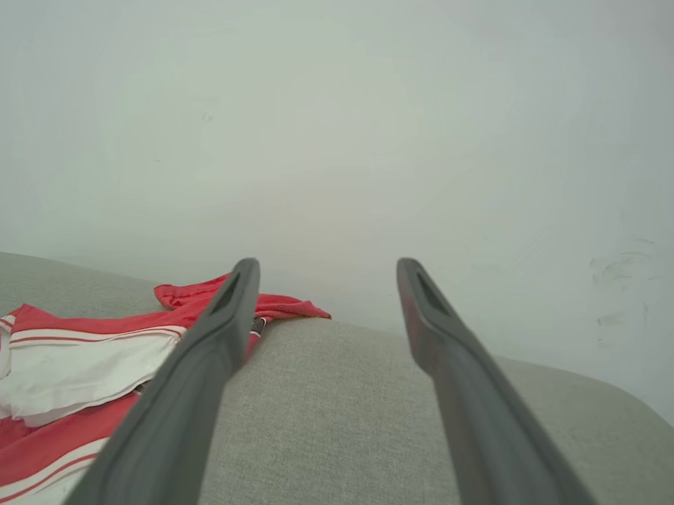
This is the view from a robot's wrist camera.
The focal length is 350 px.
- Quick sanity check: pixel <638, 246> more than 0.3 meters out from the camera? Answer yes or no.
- Yes.
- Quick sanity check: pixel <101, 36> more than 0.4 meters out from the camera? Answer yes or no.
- Yes.
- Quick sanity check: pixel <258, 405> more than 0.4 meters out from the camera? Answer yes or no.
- No.
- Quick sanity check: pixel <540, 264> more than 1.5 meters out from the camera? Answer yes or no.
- No.
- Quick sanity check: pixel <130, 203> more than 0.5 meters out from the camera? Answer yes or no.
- Yes.
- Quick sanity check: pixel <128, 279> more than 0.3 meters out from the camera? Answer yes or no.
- Yes.
